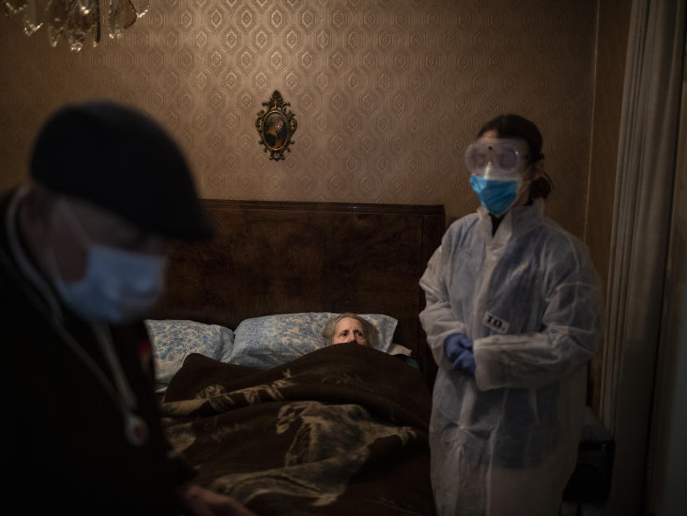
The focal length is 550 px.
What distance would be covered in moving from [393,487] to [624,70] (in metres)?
1.92

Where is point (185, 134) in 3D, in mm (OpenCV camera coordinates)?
(-887, -694, 3085)

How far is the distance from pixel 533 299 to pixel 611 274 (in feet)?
2.61

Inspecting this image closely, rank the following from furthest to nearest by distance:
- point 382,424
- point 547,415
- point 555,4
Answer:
1. point 555,4
2. point 382,424
3. point 547,415

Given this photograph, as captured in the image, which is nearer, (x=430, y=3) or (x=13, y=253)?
(x=13, y=253)

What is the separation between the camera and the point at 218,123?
10.0 feet

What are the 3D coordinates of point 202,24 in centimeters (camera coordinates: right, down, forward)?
(-76, -126, 297)

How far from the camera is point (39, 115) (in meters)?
3.10

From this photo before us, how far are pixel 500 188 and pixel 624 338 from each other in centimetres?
80

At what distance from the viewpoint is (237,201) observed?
3.07m

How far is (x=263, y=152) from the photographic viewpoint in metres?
3.06

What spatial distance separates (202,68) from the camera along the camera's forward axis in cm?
301

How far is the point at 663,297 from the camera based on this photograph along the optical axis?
1804 millimetres

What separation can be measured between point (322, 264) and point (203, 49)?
4.39ft

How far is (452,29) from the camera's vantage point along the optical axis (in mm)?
2859

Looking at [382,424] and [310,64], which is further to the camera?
[310,64]

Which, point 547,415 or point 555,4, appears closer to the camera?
point 547,415

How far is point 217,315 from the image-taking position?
3.13 m

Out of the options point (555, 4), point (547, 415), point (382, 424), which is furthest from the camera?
point (555, 4)

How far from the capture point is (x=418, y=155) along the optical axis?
298 centimetres

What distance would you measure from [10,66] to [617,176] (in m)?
3.13

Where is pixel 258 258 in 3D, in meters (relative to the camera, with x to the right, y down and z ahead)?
(-0.47, 0.00, 3.06)

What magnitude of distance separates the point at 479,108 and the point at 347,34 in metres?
0.80
